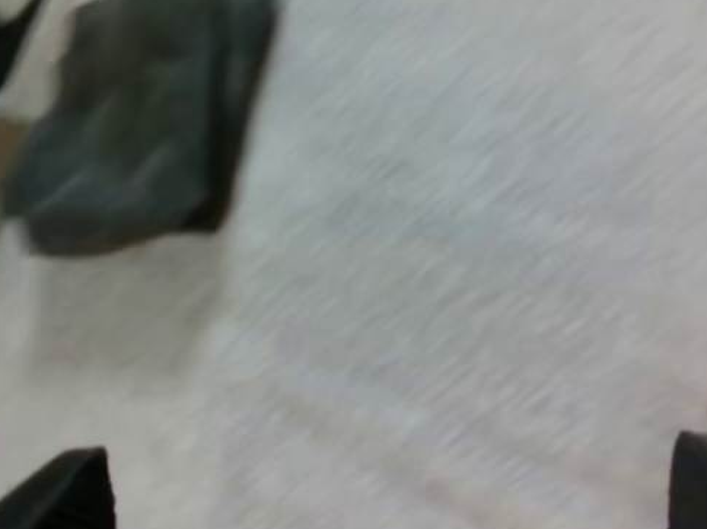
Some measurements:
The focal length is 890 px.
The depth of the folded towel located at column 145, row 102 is 0.497m.
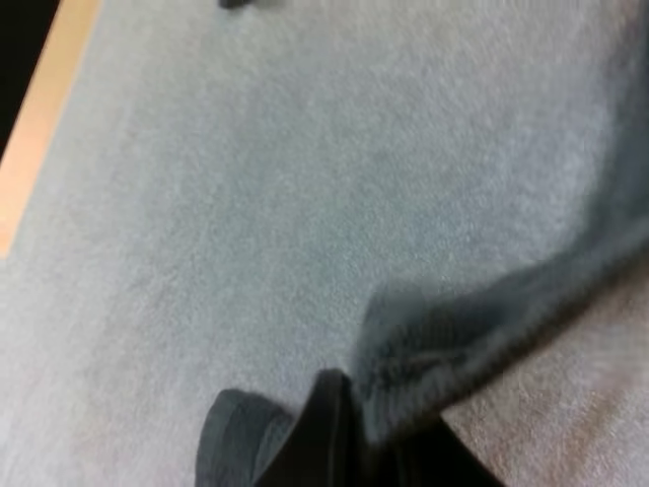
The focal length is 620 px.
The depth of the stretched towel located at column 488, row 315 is 0.330m.
